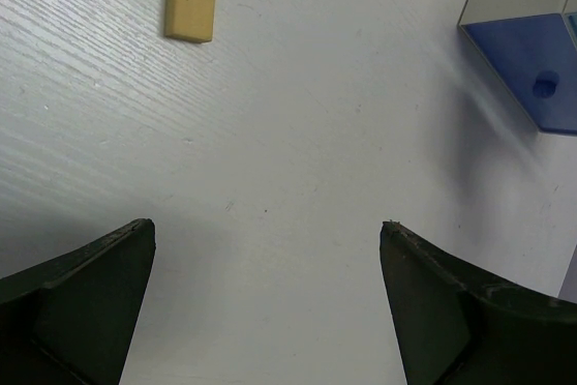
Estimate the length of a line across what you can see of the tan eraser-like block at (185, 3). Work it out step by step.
Physical size ≈ 2.3 cm
Edges: (166, 2), (214, 6)
Size in the image = √((214 - 166)² + (6 - 2)²) = 48 px
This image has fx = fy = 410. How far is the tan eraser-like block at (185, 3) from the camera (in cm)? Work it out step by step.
Distance = focal length × physical size / size in the image = 410 × 2.3 / 48 = 19.6 cm
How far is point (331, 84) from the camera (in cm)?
28.1
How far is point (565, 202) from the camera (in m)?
0.594
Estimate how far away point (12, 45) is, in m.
0.171
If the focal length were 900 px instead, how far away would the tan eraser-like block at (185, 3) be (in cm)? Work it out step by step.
Distance = focal length × physical size / size in the image = 900 × 2.3 / 48 = 43.1 cm
